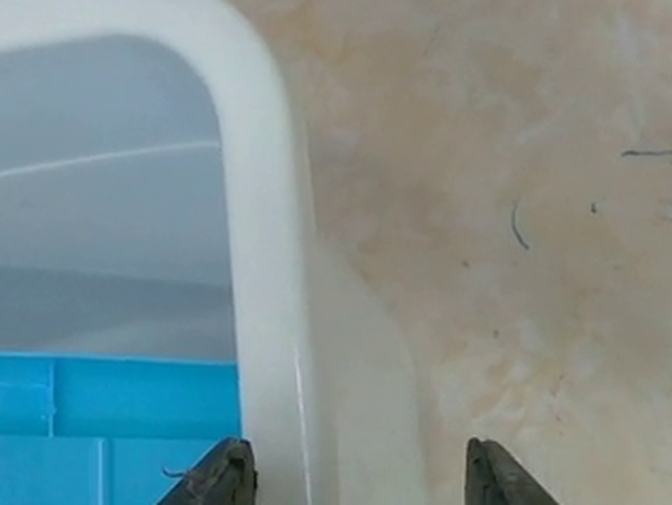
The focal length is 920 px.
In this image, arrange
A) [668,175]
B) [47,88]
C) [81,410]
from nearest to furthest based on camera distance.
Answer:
[47,88]
[81,410]
[668,175]

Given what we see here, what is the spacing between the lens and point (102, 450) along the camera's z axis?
272mm

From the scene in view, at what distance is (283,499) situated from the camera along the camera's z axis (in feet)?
0.482

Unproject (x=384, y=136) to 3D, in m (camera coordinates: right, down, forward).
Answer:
(0.019, -0.044, 0.364)

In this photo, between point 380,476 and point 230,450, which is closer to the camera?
point 230,450

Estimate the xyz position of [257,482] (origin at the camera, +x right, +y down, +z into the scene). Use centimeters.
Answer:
(-1.2, 3.7, 14.3)

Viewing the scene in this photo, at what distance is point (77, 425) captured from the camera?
0.274m

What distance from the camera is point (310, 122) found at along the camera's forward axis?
378 mm

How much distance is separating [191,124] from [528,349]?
6.22 inches

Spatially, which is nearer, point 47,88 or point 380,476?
point 47,88

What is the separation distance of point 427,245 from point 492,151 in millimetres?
43

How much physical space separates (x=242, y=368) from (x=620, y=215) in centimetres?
20.7

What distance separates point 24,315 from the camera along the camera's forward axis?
0.320 m

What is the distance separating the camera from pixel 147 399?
0.281 metres

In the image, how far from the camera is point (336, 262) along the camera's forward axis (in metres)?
0.356

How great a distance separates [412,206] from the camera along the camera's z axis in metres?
0.352

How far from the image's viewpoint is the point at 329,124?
375 millimetres

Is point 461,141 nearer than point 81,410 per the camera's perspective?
No

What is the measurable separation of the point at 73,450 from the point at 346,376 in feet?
0.359

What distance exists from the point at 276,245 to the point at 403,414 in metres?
0.181

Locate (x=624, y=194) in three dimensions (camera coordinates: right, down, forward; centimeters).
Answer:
(10.2, -2.0, 32.5)

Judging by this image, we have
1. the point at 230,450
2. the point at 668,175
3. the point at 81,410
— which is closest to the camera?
the point at 230,450

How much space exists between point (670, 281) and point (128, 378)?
0.183 meters
